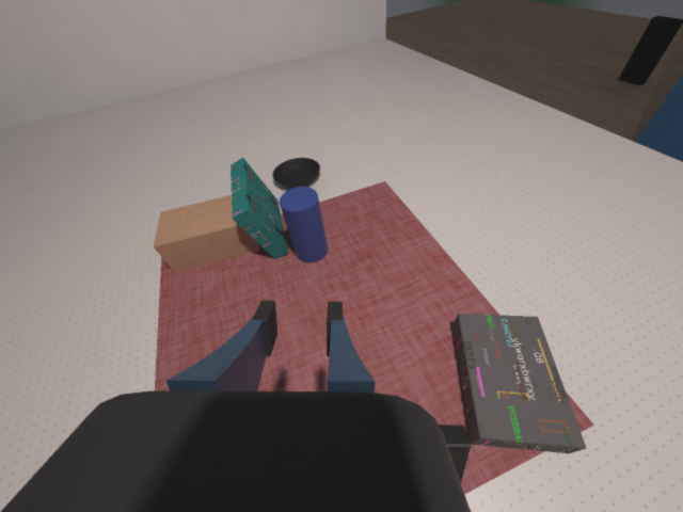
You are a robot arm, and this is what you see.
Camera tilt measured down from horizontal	49 degrees
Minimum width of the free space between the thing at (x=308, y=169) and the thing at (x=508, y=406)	28.7 centimeters
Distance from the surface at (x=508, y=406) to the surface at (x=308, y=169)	41.1 centimeters
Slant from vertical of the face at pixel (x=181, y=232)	90 degrees
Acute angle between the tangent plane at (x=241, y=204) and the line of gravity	73 degrees
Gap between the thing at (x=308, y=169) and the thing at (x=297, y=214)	10.3 centimeters
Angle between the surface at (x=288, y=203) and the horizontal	1 degree
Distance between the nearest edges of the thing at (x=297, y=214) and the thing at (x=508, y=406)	16.4 centimeters
